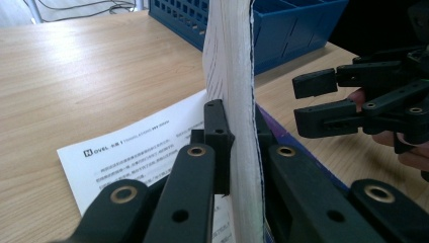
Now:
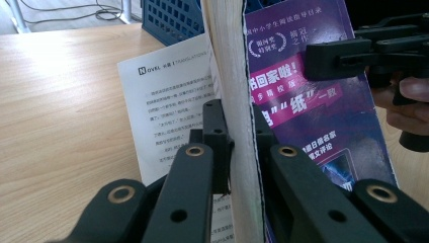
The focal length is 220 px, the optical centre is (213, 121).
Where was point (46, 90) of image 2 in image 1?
[45, 82]
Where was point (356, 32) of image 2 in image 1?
moved
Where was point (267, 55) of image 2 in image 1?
moved
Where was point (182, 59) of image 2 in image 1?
moved
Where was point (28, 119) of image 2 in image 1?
[24, 113]
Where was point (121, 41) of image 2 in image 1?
[127, 28]
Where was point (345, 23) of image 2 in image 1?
moved
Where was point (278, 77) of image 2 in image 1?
moved
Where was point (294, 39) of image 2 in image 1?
moved
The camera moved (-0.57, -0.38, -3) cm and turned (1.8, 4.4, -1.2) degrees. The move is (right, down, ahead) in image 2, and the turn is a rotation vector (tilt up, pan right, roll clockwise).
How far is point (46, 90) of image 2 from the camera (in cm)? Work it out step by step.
Same point in image 1: (45, 82)
Lens distortion: small
Without the rotation = (45, 82) rotated by (-1.8, -4.4, 1.2) degrees = (18, 83)
Parallax in x = 18 - 46 = -28 px
Pixels from centre = 18 - 213 = -195 px
Depth = (focal length × move right - pixels from centre × move ahead) / parallax = (220 × (-0.57) - (-195) × (-3)) / (-28) = (-125.4 - 585) / (-28) = -710.4 / (-28) = 25.4 cm
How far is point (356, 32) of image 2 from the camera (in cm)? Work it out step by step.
Same point in image 1: it moved, so can't triangulate
Estimated depth ≈ 17.8 cm
